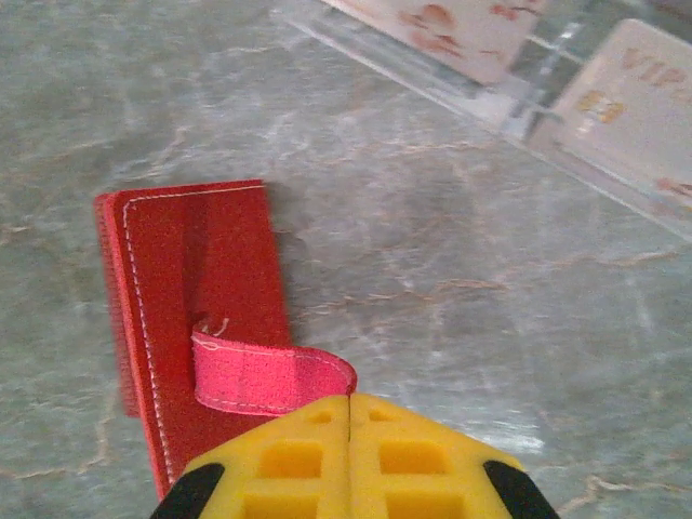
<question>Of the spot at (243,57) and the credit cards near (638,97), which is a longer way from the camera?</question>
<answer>The spot at (243,57).</answer>
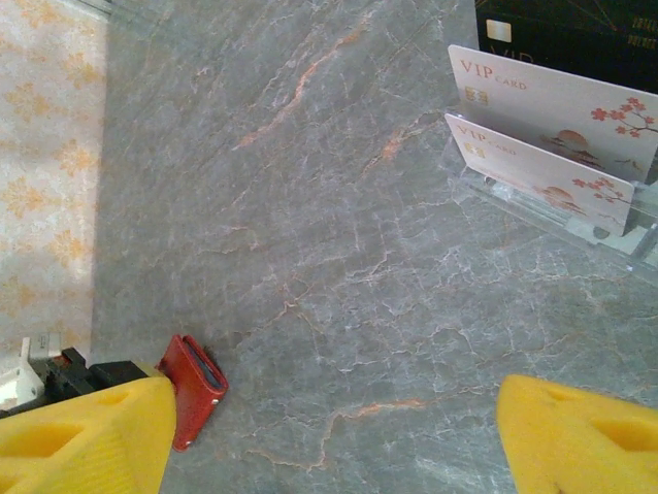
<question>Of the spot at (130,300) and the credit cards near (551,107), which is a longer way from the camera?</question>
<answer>The spot at (130,300).</answer>
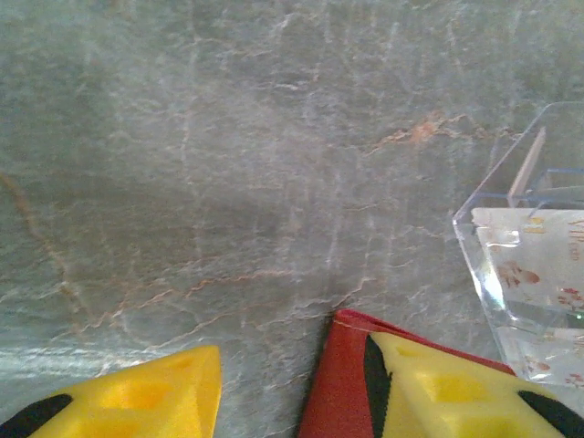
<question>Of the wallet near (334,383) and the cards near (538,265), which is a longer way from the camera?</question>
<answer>The cards.</answer>
